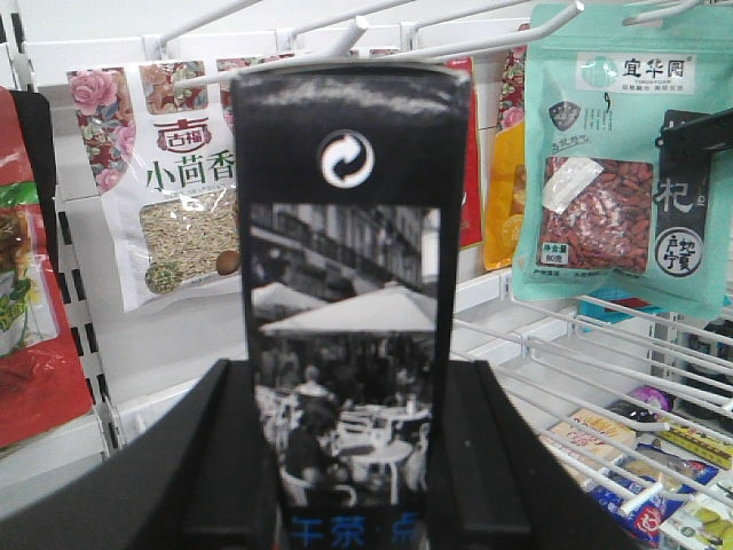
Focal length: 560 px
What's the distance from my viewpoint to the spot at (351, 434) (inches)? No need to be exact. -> About 4 inches
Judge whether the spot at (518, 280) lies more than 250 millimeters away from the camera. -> Yes
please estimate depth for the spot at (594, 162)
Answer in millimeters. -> About 393 millimeters
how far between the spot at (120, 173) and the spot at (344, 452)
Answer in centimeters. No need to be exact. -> About 35 centimeters
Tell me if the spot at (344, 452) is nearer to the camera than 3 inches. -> No
